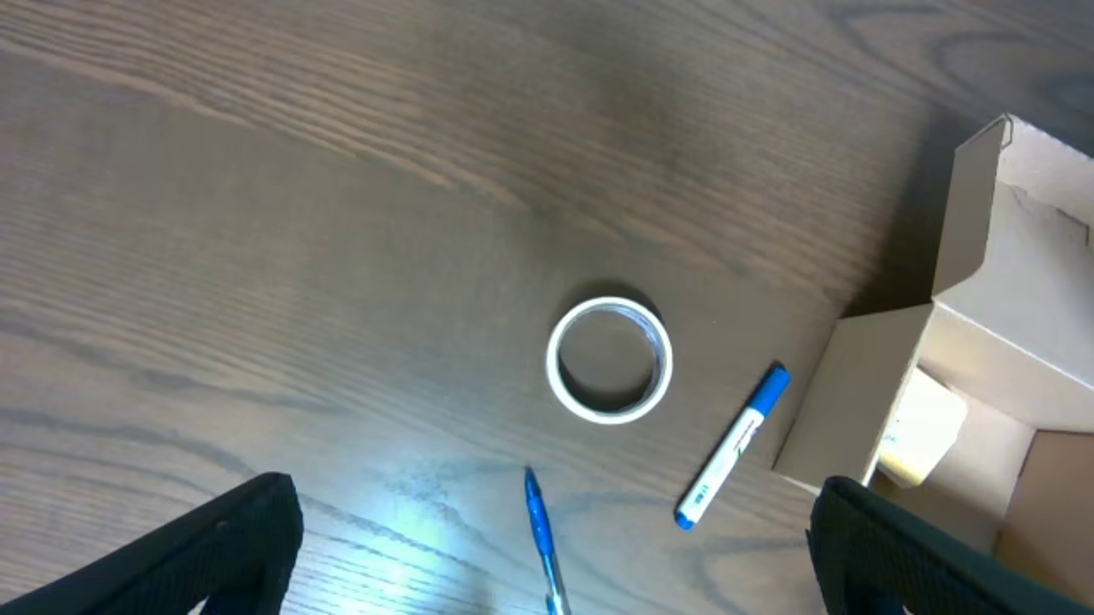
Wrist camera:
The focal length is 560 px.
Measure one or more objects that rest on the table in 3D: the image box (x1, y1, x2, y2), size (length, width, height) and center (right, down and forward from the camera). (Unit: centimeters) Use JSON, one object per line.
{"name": "white tape roll", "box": [545, 297, 673, 425], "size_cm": [9.0, 8.9, 2.5], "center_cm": [4.5, 4.0, 40.8]}

